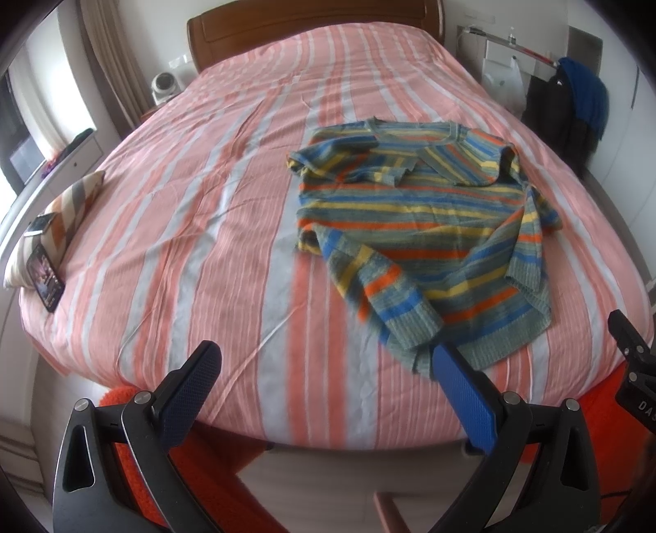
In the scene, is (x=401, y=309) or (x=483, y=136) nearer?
(x=401, y=309)

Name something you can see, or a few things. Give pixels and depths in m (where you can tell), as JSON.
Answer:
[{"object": "pink-striped bed", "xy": [204, 229], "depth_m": 0.305}, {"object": "small striped knit sweater", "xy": [426, 229]}, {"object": "phone", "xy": [44, 276]}, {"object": "striped cushion", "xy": [61, 213]}]

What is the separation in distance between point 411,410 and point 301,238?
0.646 ft

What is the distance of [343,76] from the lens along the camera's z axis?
27.09 inches

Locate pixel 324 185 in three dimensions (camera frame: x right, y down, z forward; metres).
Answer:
(0.000, -0.112, 0.317)

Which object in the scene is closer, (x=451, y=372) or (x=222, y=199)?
(x=451, y=372)

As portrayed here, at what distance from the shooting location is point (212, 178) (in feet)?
1.222

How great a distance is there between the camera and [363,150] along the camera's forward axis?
0.335 m

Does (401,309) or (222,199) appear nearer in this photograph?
(401,309)

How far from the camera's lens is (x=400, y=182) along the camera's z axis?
1.017 ft

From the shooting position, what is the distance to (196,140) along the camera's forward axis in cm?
49.4

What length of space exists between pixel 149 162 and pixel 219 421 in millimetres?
611

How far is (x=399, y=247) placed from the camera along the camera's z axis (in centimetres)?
22.7

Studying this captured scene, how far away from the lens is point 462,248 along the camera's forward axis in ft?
0.751

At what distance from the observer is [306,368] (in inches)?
8.27

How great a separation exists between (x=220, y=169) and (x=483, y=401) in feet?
1.482

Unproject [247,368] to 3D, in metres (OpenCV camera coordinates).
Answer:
(-0.071, 0.089, 0.214)

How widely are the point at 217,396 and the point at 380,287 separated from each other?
0.602 ft
